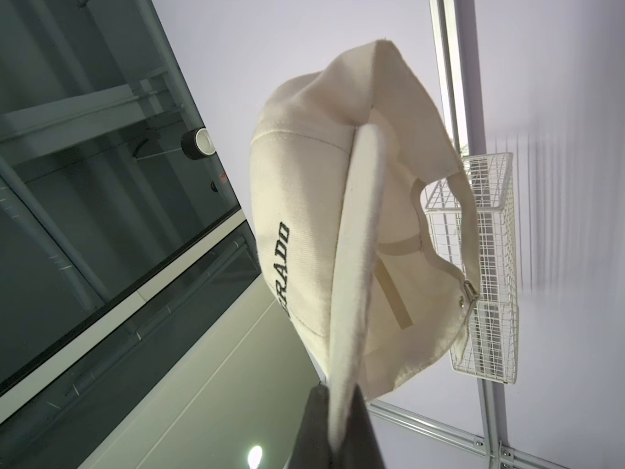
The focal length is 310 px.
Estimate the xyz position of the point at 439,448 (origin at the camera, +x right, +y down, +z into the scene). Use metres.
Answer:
(0.348, 0.541, 0.832)

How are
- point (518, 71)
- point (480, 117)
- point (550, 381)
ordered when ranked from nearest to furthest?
point (518, 71) < point (480, 117) < point (550, 381)

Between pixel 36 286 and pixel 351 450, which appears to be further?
pixel 36 286

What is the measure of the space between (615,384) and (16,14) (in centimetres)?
281.7

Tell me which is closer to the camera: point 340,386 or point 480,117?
point 340,386

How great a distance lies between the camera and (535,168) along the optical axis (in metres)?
0.419

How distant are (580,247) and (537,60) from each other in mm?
265

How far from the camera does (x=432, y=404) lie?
2.716 ft

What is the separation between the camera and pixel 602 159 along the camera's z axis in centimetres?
37.2

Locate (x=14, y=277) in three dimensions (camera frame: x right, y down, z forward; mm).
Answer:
(-1653, 223, 1838)

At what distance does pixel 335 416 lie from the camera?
0.077 metres

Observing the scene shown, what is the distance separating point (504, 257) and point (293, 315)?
0.494 metres

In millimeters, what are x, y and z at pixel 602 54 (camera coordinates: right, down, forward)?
(331, -191, 325)

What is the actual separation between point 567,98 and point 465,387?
61.4 cm

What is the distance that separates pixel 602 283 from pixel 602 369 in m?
0.180

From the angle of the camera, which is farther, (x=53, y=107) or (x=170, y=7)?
(x=53, y=107)

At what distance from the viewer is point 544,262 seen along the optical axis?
1.567ft

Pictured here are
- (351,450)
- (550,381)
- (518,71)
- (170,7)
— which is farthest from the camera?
(170,7)

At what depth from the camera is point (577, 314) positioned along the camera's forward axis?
49.2 centimetres

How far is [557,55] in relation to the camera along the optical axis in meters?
0.346

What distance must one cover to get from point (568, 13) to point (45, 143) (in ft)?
7.728

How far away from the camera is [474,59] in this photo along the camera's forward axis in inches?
15.45

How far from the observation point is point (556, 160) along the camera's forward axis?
0.400 meters
